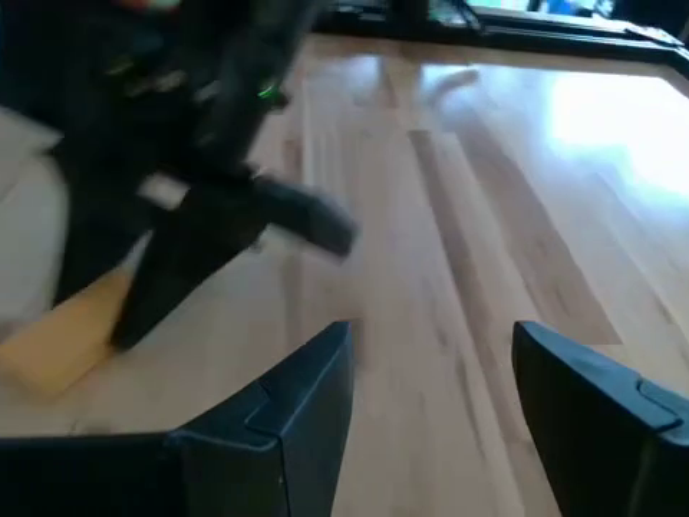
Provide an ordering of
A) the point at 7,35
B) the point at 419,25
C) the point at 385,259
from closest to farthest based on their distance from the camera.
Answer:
the point at 7,35
the point at 385,259
the point at 419,25

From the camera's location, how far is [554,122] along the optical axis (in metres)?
0.437

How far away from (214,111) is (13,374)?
0.137 m

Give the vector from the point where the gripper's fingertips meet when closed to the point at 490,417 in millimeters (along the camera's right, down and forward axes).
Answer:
(45, 55, 103)

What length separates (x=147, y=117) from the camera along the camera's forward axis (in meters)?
0.180

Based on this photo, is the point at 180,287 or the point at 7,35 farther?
the point at 180,287

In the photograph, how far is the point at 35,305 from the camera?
0.800 ft

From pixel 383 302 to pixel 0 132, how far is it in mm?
297

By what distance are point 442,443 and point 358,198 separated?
0.579 feet

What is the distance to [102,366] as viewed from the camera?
0.725 feet

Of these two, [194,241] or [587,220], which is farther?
[587,220]

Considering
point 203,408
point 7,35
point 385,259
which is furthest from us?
point 385,259

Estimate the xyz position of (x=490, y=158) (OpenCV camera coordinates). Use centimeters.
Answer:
(12.1, -8.2, 37.7)

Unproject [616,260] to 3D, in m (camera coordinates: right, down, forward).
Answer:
(0.182, 0.001, 0.295)

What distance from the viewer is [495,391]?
0.220m

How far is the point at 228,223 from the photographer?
0.205 m

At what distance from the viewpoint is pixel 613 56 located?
0.587m

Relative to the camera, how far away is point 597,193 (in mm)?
353

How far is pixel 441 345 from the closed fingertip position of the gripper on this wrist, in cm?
13.6

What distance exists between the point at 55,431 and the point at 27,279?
9.3 centimetres

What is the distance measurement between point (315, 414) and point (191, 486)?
35 mm

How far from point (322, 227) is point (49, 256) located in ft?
0.548

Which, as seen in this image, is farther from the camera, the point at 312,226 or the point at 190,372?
the point at 190,372

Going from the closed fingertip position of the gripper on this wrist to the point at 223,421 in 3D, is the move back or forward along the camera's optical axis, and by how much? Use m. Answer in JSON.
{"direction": "back", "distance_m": 0.043}

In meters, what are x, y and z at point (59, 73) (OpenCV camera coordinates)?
(-0.096, -0.063, 0.171)

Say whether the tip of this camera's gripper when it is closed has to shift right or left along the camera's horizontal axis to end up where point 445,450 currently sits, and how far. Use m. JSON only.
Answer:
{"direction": "right", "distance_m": 0.021}

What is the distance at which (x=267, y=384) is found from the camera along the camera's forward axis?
76 millimetres
